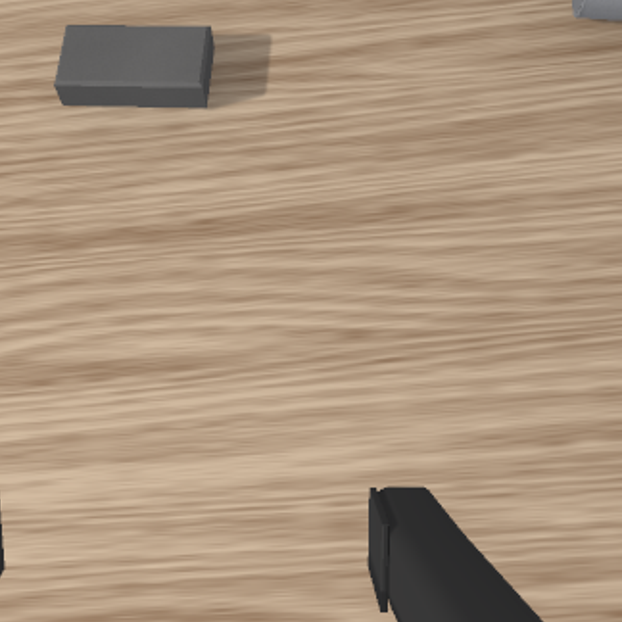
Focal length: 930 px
How far back from the lens is the block near [135, 66]?
1) 61 cm 2) 256 cm 3) 30 cm 4) 125 cm
3
What's the range from the camera to the spot at pixel [208, 373]?
1) 13 cm 2) 7 cm 3) 27 cm
3
Depth-wise, the spot at pixel [511, 573] or the spot at pixel [167, 164]: which comes first?
1) the spot at pixel [511, 573] 2) the spot at pixel [167, 164]
1
